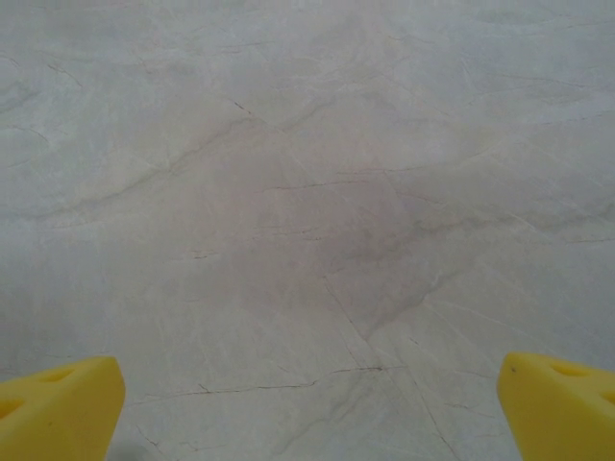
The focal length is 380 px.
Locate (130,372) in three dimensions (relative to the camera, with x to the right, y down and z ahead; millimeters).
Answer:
(-103, 84, 223)

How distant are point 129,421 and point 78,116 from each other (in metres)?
0.23

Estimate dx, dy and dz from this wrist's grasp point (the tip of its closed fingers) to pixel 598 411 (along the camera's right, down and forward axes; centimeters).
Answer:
(4.8, -0.5, -3.0)

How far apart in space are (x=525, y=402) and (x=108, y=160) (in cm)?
29.3

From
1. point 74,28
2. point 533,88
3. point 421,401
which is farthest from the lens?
point 74,28

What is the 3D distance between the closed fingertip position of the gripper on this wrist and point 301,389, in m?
0.12

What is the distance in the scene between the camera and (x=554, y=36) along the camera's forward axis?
24.5 centimetres

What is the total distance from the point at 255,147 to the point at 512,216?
166 millimetres

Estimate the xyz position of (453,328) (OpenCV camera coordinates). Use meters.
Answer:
(0.079, 0.051, 0.198)

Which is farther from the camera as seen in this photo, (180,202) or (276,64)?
(276,64)

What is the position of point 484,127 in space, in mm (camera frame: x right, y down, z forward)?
(113, -65, 233)

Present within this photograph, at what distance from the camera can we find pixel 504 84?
0.24m

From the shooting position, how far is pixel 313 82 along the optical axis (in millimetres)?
270

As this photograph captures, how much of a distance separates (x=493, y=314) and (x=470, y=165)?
0.290ft

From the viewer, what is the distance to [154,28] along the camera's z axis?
0.32m

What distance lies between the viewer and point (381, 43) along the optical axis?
0.27 meters

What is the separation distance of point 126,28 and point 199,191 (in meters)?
0.19

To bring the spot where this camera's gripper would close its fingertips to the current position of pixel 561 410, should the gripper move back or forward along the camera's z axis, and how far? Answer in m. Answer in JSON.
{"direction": "back", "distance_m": 0.021}

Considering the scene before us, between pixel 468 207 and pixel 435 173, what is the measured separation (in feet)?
0.09

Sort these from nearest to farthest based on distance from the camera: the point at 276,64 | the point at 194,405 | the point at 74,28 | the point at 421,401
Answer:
the point at 421,401 < the point at 194,405 < the point at 276,64 < the point at 74,28

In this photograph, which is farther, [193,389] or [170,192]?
[170,192]

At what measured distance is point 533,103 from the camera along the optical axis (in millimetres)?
232

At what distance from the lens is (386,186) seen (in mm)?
232

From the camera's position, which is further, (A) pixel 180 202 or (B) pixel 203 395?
(A) pixel 180 202

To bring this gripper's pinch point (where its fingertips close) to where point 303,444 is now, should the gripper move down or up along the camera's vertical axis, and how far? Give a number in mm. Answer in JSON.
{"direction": "down", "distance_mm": 74}

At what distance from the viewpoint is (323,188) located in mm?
240

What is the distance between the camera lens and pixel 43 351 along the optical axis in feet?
0.78
